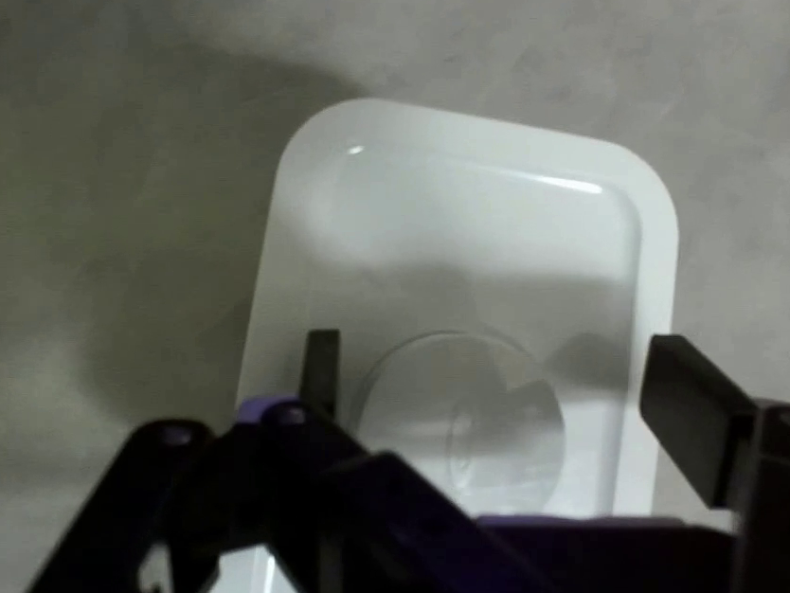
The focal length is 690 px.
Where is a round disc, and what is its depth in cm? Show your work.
Position in the image: (465, 415)
Edge pixels: (384, 359), (559, 474)
Size in pixels = √((559 - 384)² + (474 - 359)²) = 209 px
Actual size ≈ 5.3 cm
Distance = focal length · actual size / size in pixels = 690 · 5.3 / 209 = 17.5 cm
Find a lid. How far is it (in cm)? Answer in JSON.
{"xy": [465, 207], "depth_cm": 17.3}
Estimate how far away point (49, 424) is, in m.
0.315
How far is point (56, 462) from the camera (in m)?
0.314
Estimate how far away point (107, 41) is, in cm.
32.5
